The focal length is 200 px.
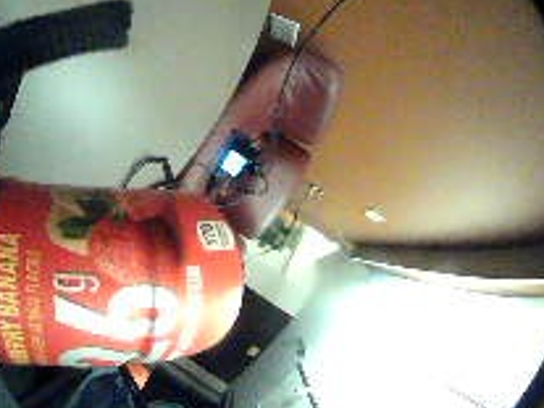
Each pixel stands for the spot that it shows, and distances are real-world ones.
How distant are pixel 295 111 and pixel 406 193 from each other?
873 millimetres

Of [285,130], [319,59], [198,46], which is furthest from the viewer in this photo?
[285,130]

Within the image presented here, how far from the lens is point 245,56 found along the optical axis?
424mm

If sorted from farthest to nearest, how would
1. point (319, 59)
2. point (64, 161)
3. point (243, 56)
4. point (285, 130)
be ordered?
point (285, 130) > point (319, 59) > point (243, 56) > point (64, 161)

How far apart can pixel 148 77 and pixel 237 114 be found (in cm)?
36.5

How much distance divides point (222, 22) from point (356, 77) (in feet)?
1.987

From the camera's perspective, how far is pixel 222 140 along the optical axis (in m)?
0.589

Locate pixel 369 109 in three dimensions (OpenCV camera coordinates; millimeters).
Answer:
(442, -398, 789)

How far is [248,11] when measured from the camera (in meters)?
0.306

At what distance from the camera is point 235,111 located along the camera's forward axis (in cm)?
54.5

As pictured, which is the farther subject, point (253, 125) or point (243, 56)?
point (253, 125)

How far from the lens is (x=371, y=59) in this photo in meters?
0.566

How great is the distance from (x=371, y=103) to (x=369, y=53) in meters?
0.238

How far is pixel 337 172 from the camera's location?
1402 mm

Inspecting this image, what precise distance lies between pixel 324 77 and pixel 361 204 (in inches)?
47.98

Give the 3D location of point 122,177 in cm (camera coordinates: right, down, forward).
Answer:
(-27.6, -4.7, 29.9)

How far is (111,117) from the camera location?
0.207 metres

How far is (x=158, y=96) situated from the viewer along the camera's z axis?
0.882 feet

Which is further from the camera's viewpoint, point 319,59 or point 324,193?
point 324,193

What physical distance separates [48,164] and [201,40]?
0.319m

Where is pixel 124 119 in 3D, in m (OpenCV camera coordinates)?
(-0.221, -0.131, 0.233)

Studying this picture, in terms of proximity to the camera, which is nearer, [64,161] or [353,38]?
[64,161]

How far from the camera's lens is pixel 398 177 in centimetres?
108.3
